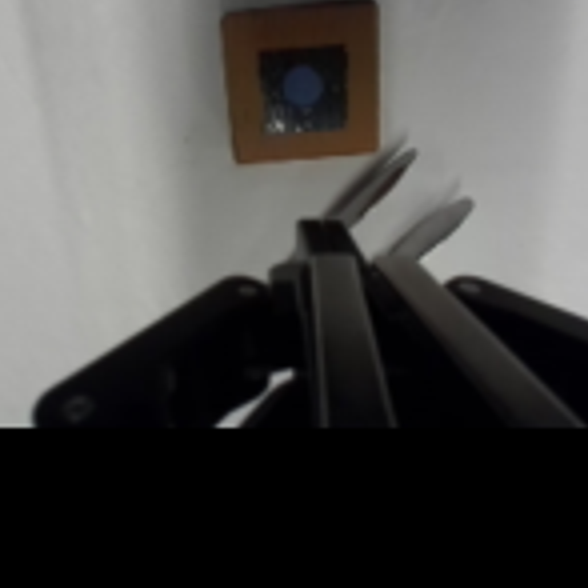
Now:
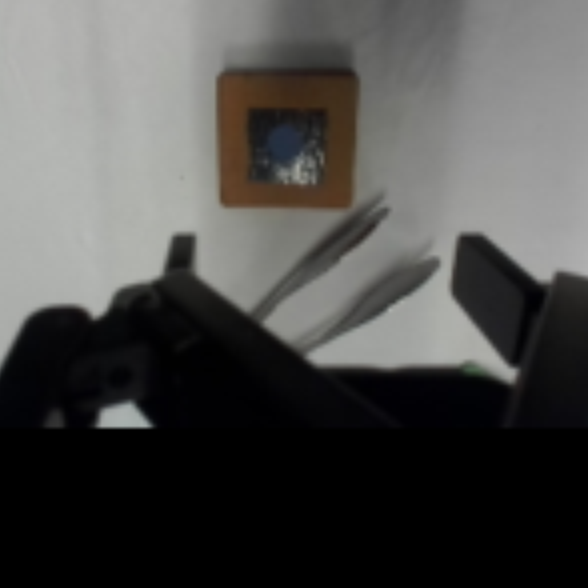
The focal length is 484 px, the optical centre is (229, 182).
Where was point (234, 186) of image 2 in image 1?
[249, 140]
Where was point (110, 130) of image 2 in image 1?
[102, 94]
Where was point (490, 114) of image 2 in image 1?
[515, 36]
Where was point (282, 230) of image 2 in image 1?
[301, 185]
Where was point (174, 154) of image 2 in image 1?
[176, 114]
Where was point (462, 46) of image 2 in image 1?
out of view
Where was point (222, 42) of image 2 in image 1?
out of view
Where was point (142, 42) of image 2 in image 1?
out of view
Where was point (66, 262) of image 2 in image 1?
[68, 246]
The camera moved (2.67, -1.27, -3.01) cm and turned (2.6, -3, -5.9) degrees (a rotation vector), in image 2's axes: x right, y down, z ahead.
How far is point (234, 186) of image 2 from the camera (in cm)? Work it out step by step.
Same point in image 1: (249, 140)
Lens distortion: small
Without the rotation = (249, 140) rotated by (-2.6, 3, 5.9) degrees = (277, 165)
Parallax in x = 277 - 234 = 43 px
Pixels from centre = 277 - 229 = 48 px
Depth = (focal length * move right - pixels from centre * move ahead) / parallax = (484 * 2.67 - 48 * (-3.01)) / 43 = (1292.28 - (-144.48)) / 43 = 1436.76 / 43 = 33.4 cm
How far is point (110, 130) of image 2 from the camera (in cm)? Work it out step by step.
Same point in image 1: (102, 94)
Lens distortion: small
Without the rotation = (102, 94) rotated by (-2.6, 3, 5.9) degrees = (138, 106)
Parallax in x = 138 - 110 = 28 px
Pixels from centre = 138 - 229 = -91 px
Depth = (focal length * move right - pixels from centre * move ahead) / parallax = (484 * 2.67 - (-91) * (-3.01)) / 28 = (1292.28 - 273.91) / 28 = 1018.37 / 28 = 36.4 cm
